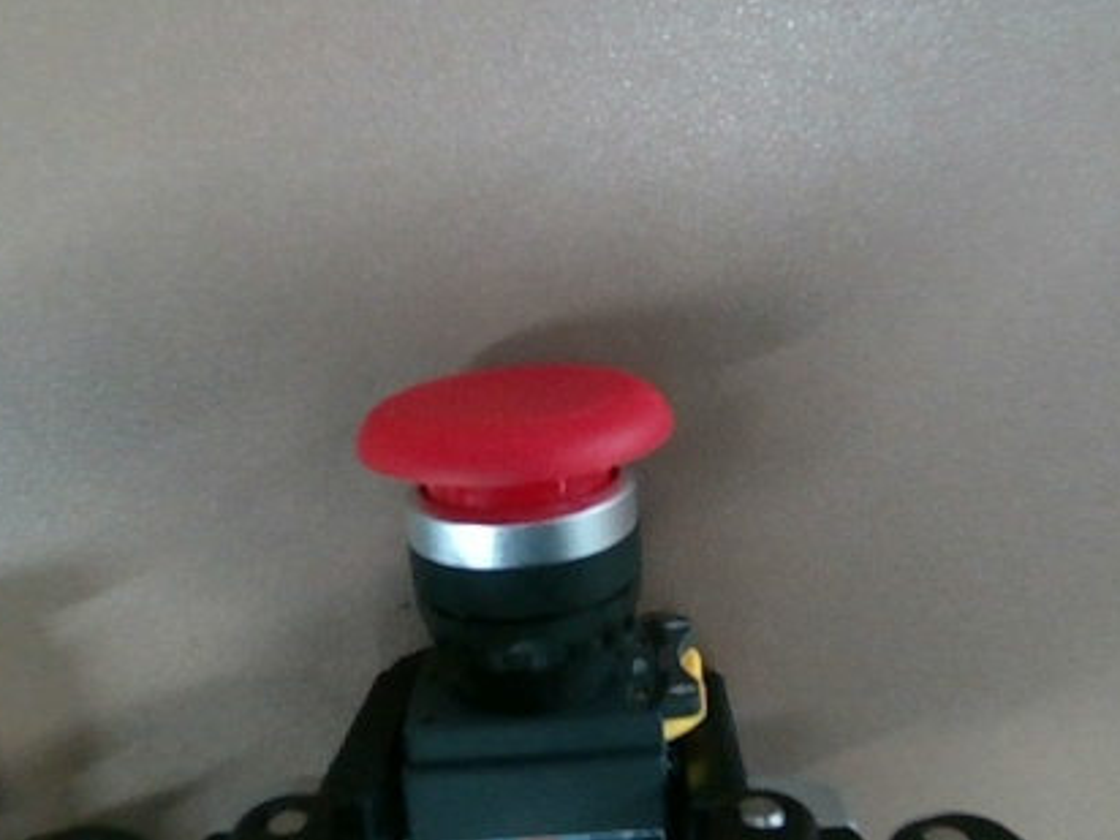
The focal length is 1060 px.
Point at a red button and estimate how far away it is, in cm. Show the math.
Pixel: (506, 447)
Edges: (366, 463), (674, 424)
Size in the image = √((674 − 366)² + (463 − 424)²) = 310 px
True size ≈ 3.9 cm
Depth = focal length × true size ÷ size in the image = 1060 × 3.9 ÷ 310 = 13.3 cm
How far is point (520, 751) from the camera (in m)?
0.128
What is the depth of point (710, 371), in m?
0.155
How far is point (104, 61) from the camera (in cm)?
14.8
